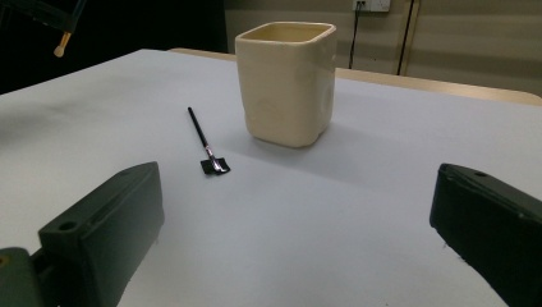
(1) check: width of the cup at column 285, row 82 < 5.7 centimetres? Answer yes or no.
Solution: no
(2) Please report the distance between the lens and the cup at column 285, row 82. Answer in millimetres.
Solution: 247 millimetres
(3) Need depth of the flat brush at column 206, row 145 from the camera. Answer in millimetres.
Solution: 307 millimetres
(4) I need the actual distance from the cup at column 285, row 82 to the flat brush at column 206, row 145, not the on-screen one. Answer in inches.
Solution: 4.6 inches
